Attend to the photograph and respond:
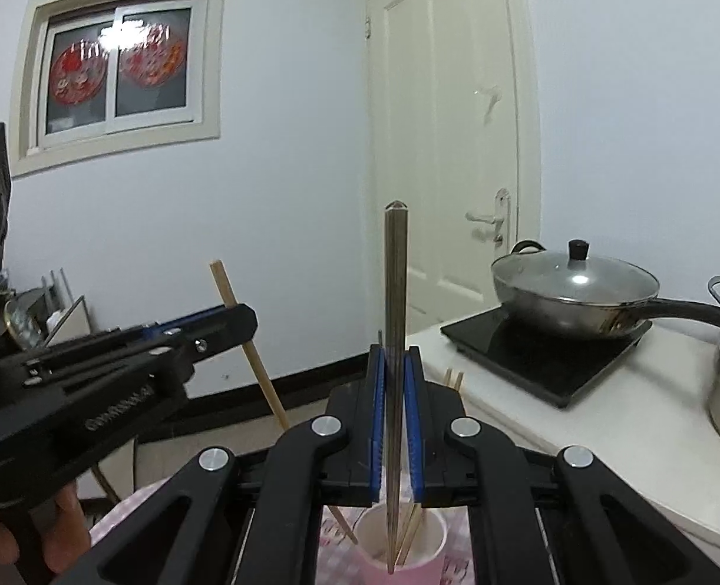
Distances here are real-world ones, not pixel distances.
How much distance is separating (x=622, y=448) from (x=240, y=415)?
166.7 centimetres

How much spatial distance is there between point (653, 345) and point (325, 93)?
1603 mm

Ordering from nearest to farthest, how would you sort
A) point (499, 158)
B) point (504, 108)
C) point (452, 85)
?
1. point (504, 108)
2. point (499, 158)
3. point (452, 85)

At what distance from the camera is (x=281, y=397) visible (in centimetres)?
181.1

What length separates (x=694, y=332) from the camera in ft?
1.740

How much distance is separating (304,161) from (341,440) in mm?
1637

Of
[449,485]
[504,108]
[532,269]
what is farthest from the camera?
[504,108]

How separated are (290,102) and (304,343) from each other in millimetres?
1160

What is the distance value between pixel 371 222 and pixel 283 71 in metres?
0.839

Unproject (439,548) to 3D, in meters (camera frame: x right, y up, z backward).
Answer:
(0.060, -0.213, -0.241)

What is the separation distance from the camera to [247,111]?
4.567 feet

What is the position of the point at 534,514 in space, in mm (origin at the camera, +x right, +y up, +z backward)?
(31, -42, -53)

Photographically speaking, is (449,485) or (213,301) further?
(213,301)

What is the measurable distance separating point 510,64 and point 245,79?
1110mm

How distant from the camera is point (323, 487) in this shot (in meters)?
0.070

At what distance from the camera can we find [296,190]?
159.4cm

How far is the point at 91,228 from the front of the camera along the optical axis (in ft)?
4.039

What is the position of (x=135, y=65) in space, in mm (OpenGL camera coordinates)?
(-1043, 979, -1165)

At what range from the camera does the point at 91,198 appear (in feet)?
3.932

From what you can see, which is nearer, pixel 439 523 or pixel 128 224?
pixel 439 523

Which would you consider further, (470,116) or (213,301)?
(213,301)

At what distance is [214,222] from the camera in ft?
4.835

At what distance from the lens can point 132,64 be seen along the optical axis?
1.158 m
